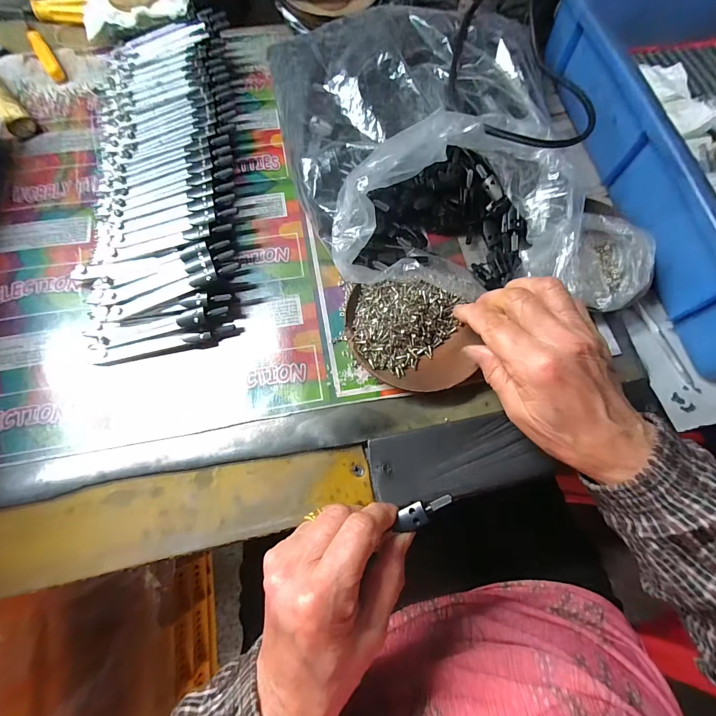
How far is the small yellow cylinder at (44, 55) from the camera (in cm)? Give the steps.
Opposite edges: (28, 28), (62, 83)
True size ≈ 7.1 cm
Size in pixels = sqrt((62 - 28)^2 + (83 - 28)^2) = 65 px
Focal length ≈ 350 px
Distance = focal length * true size / size in pixels = 350 * 7.1 / 65 = 38.2 cm
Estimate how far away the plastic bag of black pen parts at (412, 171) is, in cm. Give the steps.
Opposite edges: (284, 152), (567, 152)
True size ≈ 25.3 cm
Size in pixels = 567 - 284 = 283 px
Distance = focal length * true size / size in pixels = 350 * 25.3 / 283 = 31.3 cm
